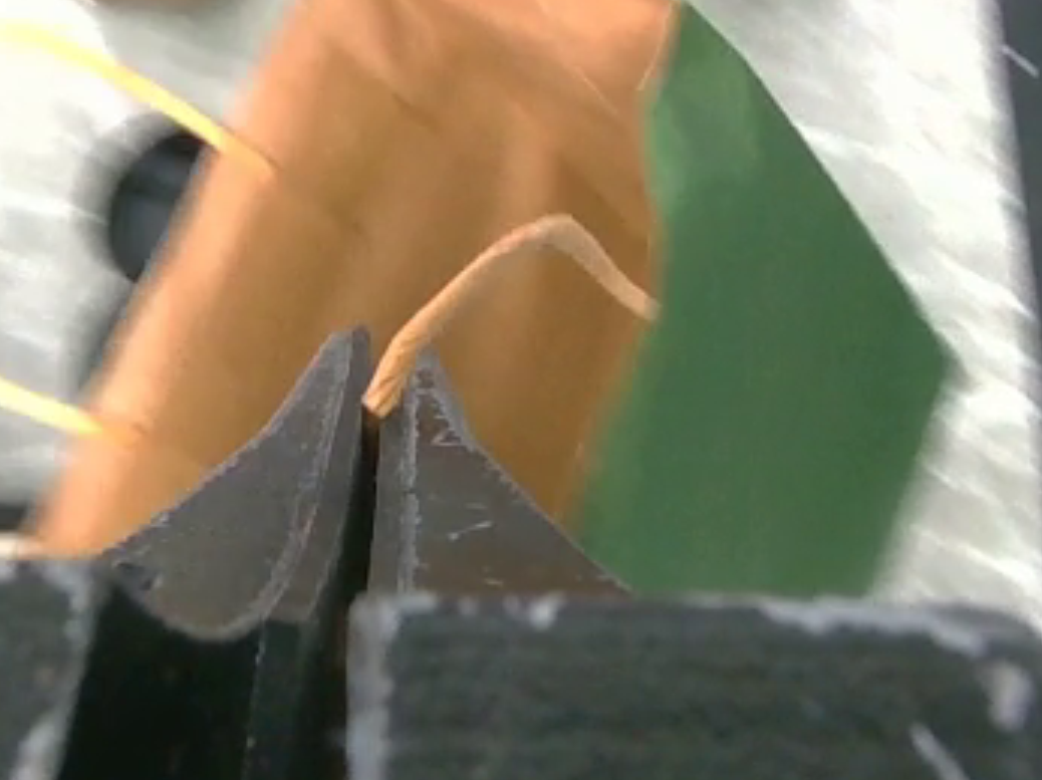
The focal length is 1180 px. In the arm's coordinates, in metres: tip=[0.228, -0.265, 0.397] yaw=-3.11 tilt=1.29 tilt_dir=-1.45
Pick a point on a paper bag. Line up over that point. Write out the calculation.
Paper bag: pixel (504, 146)
Where the gripper would land: (694, 620)
Gap right in the picture ≈ -0.017 m
Gap up in the picture ≈ 0.098 m
Picture right, in the arm's axes = (cos(yaw), sin(yaw)) = (cos(-3.11), sin(-3.11)) = (-1.000, -0.032)
Picture up, in the arm's axes = (-sin(yaw), cos(yaw)) = (0.032, -1.000)
Move = gap right × picture right + gap up × picture up = -0.017 × (-1.000, -0.032) + 0.098 × (0.032, -1.000) = (0.020, -0.097) m
New position = tip + move = (0.228, -0.265) + (0.020, -0.097) = (0.248, -0.362) m
Length of the move = √(0.020² + (-0.097)²) = 0.099 m
Lined up already (within 0.02 m)? 0.099 ≥ 0.02, so no
